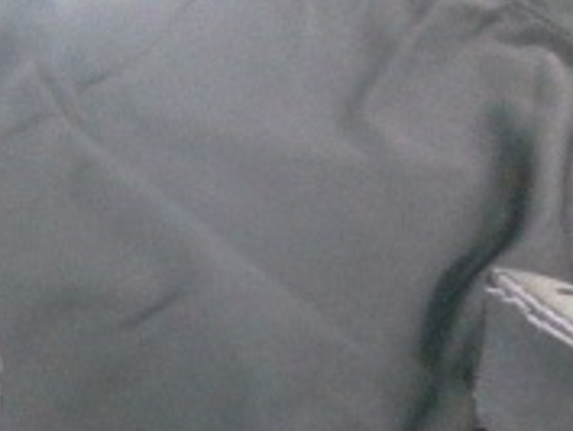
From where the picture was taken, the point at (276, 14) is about 24.3 cm away.
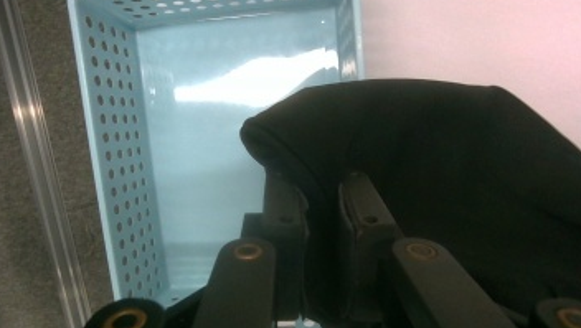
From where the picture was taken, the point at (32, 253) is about 105.9 cm away.
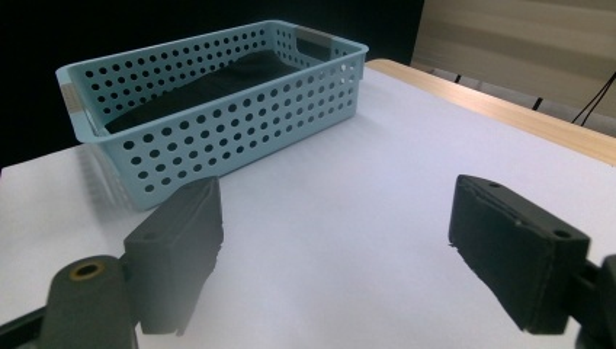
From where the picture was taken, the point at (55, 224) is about 28.2 cm away.
